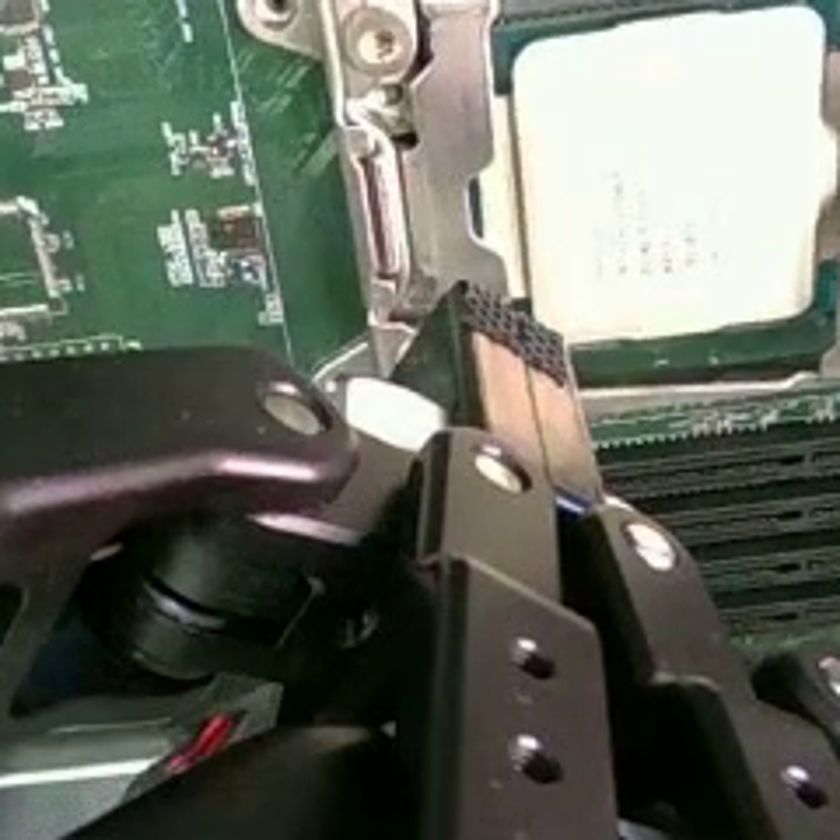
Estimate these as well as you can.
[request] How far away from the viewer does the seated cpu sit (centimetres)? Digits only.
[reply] 17.4
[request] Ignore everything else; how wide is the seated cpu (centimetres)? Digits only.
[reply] 4.2
